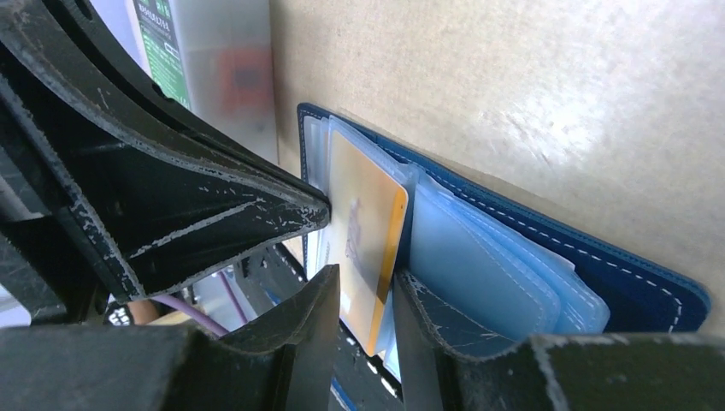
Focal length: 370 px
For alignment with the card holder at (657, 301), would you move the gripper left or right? right
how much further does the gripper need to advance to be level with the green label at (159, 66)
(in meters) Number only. 0.113
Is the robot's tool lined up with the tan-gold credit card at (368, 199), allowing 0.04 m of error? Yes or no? yes
